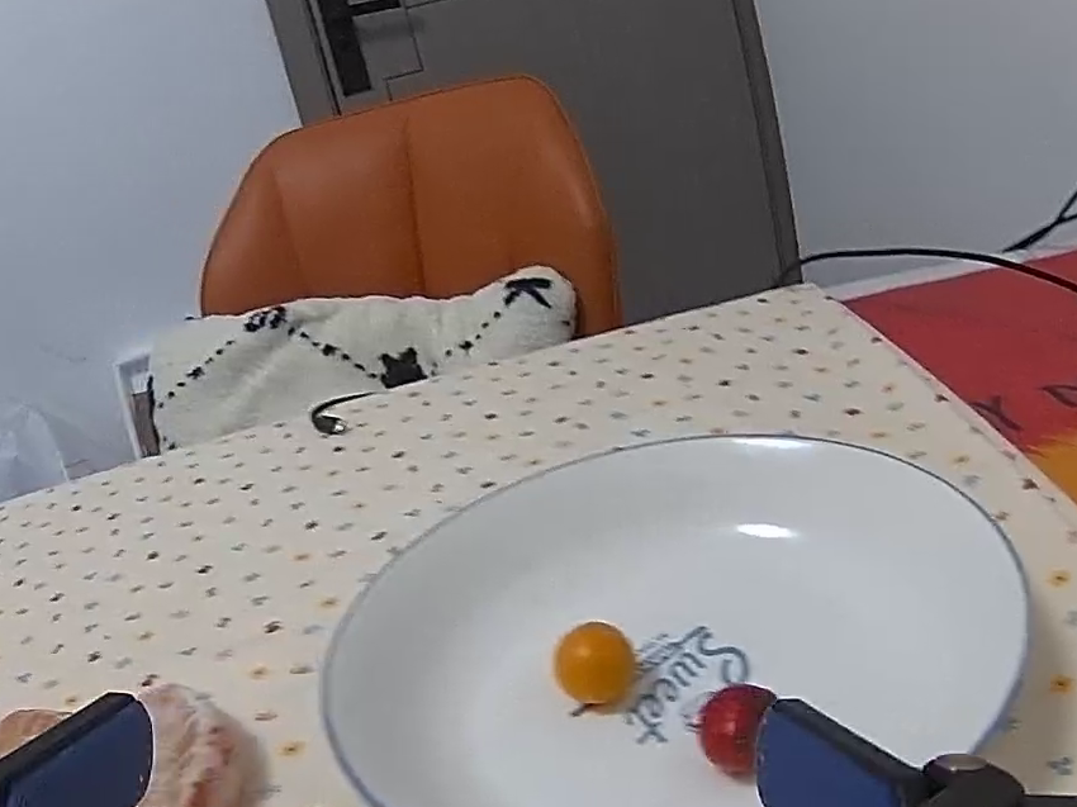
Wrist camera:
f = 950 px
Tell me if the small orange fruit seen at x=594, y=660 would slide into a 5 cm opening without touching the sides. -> Yep
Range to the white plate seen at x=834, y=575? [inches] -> 11.4
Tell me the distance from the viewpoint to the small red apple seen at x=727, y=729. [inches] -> 9.0
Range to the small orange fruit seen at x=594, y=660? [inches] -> 10.6
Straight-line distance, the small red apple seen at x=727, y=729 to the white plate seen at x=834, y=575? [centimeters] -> 8.8
